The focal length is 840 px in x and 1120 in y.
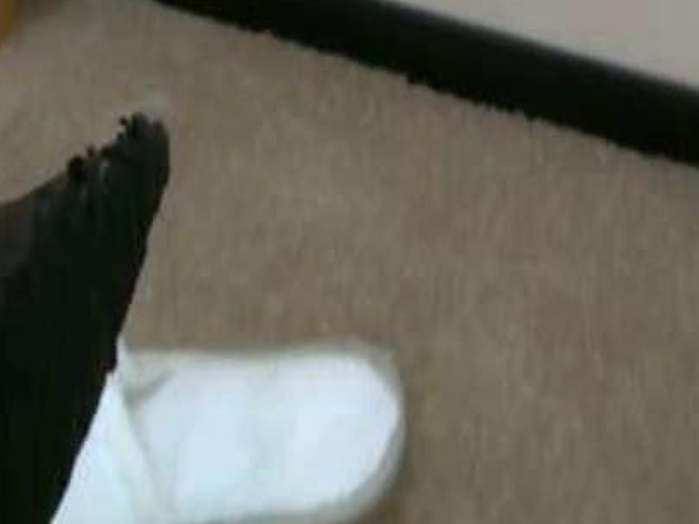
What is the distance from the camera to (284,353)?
442 millimetres

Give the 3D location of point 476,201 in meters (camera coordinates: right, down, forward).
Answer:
(0.091, -0.032, 0.594)

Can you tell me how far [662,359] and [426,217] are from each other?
0.561 ft

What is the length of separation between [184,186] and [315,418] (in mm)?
221

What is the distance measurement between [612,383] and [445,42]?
10.91 inches

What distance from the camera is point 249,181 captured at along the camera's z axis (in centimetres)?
59.1

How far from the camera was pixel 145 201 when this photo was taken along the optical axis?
112 mm

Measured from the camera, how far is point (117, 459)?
0.399 metres

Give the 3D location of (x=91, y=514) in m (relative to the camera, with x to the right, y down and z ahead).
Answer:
(-0.110, 0.081, 0.387)

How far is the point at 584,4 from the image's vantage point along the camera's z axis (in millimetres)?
629

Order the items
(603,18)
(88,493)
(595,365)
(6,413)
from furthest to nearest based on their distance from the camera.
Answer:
1. (603,18)
2. (595,365)
3. (88,493)
4. (6,413)

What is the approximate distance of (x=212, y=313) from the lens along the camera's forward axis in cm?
50.4

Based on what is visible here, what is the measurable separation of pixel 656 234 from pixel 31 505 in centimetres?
55.4

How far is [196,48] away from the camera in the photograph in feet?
2.314

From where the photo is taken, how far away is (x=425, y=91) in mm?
684

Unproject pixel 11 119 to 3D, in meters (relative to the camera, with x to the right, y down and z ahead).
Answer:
(-0.238, -0.077, 0.622)

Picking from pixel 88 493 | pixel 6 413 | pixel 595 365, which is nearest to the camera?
pixel 6 413

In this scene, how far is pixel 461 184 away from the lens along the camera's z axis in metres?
0.605

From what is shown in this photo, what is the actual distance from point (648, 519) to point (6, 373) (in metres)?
0.396

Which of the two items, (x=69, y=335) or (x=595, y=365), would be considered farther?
(x=595, y=365)

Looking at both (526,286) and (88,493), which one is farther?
(526,286)

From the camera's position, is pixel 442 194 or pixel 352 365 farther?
pixel 442 194

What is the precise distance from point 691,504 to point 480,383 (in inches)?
4.78
